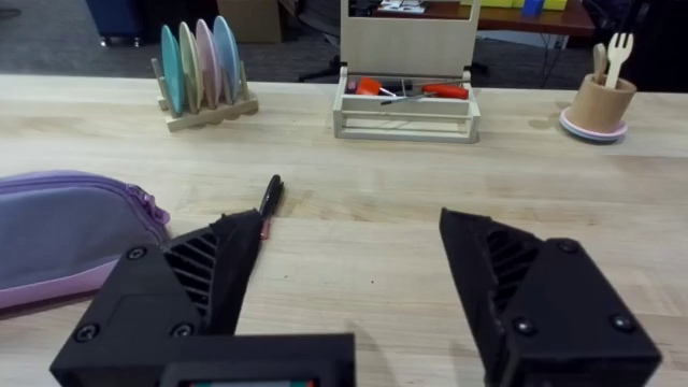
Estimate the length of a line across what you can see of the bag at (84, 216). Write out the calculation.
Actual size ~ 10.2 cm
Edges: (84, 172), (84, 292)
Size in pixels = 292 - 172 = 120 px
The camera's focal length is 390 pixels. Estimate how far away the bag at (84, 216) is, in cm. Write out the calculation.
Distance = focal length * actual size / size in pixels = 390 * 10.2 / 120 = 33.1 cm
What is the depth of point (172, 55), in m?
0.49
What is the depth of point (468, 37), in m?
0.53
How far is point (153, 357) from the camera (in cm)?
9.7
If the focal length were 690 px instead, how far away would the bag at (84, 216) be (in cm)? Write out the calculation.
Distance = focal length * actual size / size in pixels = 690 * 10.2 / 120 = 58.6 cm
